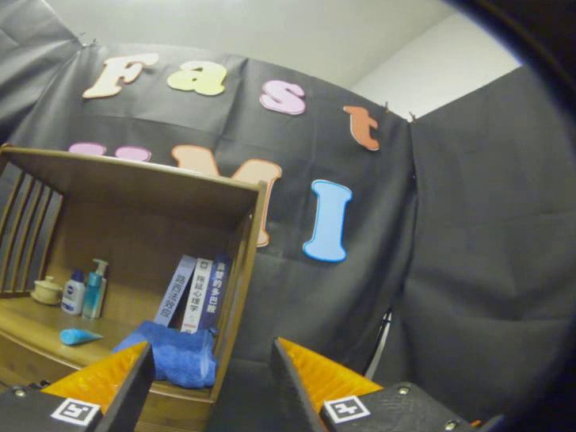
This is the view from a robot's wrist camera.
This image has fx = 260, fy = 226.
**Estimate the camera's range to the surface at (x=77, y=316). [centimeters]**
about 45.0cm

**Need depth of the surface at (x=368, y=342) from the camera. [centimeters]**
about 90.7cm

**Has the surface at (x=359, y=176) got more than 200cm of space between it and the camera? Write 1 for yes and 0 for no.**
0

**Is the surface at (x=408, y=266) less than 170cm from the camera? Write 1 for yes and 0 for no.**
1

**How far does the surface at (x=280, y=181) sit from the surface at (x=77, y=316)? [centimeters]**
about 77.2cm

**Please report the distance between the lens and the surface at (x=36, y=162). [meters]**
about 0.351m

